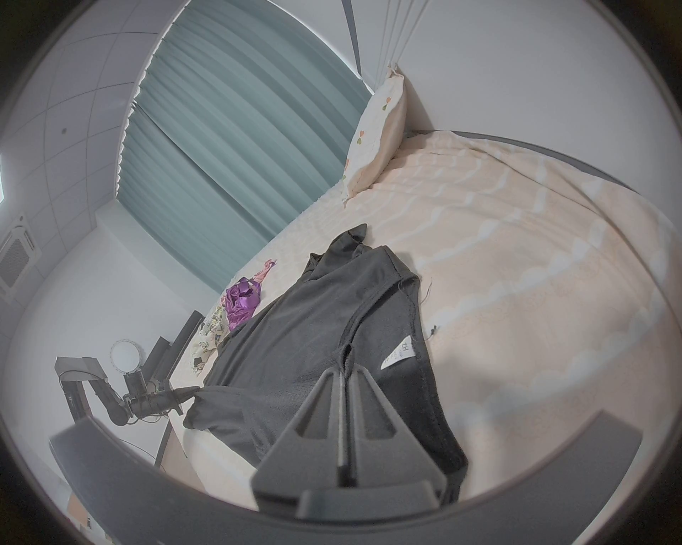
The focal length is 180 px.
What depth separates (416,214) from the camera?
0.888 feet

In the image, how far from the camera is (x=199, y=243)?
202.0 centimetres

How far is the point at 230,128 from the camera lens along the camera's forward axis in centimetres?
118.8

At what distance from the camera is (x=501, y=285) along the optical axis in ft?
0.391

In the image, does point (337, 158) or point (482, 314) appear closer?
point (482, 314)

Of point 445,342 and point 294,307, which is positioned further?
point 294,307

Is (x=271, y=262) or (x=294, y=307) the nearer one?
(x=294, y=307)

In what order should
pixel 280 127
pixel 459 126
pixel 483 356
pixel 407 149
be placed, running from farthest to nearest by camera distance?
1. pixel 280 127
2. pixel 407 149
3. pixel 459 126
4. pixel 483 356

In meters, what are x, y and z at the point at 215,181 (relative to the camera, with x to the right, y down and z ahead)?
(-1.262, -0.919, 1.519)

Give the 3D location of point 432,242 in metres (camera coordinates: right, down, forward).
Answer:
(0.113, -0.038, 0.211)

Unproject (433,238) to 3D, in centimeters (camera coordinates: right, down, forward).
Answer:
(11.7, -4.3, 21.3)

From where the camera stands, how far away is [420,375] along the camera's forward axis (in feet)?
0.392

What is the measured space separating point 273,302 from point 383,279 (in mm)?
290

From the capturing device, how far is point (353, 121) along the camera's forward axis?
1.169 m

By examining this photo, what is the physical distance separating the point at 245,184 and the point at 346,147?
0.997 m

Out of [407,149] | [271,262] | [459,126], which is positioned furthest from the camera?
[271,262]

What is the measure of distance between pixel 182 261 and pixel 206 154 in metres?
1.744

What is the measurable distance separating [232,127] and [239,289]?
4.964 feet

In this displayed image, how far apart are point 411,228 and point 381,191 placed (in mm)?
222

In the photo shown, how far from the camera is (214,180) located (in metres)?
1.511

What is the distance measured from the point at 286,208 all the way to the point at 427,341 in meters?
1.775

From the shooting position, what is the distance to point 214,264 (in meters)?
2.230

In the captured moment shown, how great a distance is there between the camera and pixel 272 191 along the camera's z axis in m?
1.569
